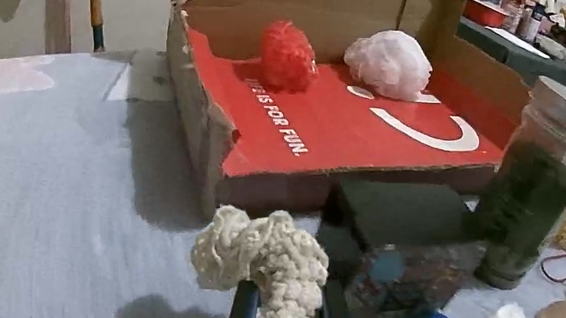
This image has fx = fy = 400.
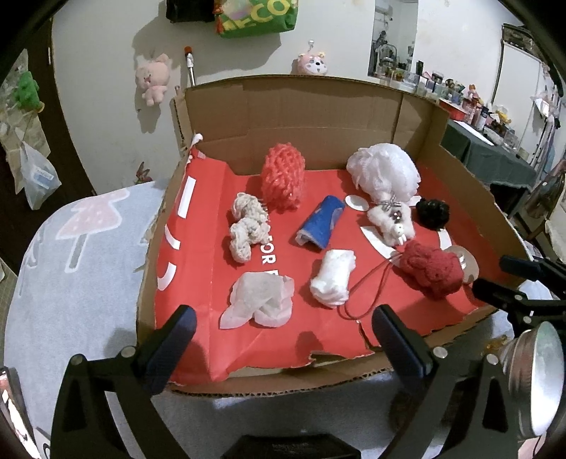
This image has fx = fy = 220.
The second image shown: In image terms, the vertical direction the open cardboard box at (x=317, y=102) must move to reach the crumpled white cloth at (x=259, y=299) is down.
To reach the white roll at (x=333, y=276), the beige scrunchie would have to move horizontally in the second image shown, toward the right.
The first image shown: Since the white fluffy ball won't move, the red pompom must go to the right in the image to meet it.
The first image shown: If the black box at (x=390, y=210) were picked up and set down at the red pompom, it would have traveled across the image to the left.
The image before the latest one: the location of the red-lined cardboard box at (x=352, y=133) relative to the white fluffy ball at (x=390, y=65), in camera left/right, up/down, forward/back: 5 centimeters left, 8 centimeters down and 6 centimeters back
